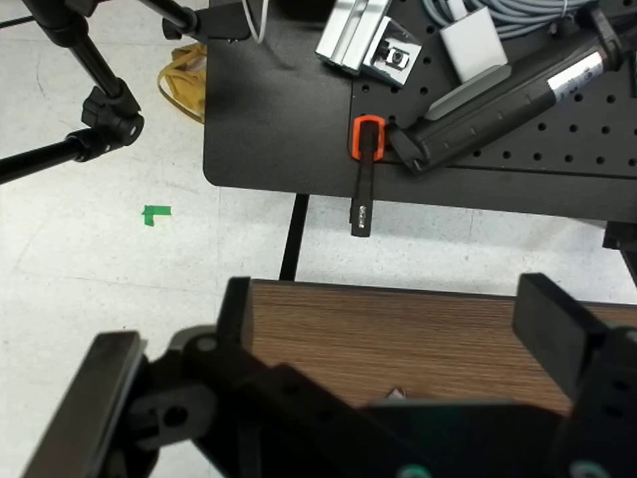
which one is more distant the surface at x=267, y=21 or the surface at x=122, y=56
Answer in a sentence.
Comparing how far the surface at x=267, y=21 and the surface at x=122, y=56 are from the camera, the farther is the surface at x=122, y=56.
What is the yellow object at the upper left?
It looks like a yellow fabric bag or pouch lying on the floor.
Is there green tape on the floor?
Yes, there is a small piece of green tape on the floor.
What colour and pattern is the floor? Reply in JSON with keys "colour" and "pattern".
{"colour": "white", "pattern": "speckled tiles"}
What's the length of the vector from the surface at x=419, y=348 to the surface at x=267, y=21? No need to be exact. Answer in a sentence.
The real-world distance between the surface at x=419, y=348 and the surface at x=267, y=21 is approximately 353mm.
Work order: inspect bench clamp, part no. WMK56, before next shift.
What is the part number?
WMK56
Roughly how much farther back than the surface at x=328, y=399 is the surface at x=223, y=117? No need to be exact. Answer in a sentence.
Along the optical axis, the surface at x=223, y=117 lies beyond the surface at x=328, y=399 by 395mm.
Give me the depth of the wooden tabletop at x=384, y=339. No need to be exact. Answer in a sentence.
Measured from the camera, the wooden tabletop at x=384, y=339 is 500mm away.
